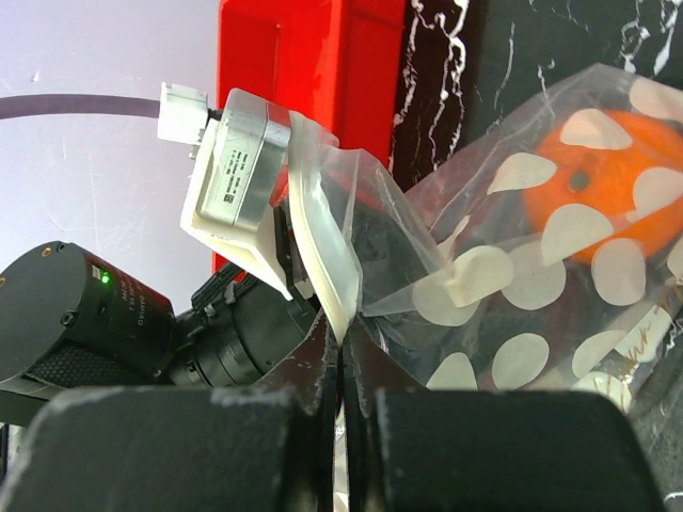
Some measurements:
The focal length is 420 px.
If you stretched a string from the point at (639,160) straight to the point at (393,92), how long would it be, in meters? 0.222m
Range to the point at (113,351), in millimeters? 163mm
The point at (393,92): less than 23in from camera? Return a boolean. true
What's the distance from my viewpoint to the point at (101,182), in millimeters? 612mm
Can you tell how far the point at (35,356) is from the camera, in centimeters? 14.6cm
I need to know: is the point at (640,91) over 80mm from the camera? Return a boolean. true
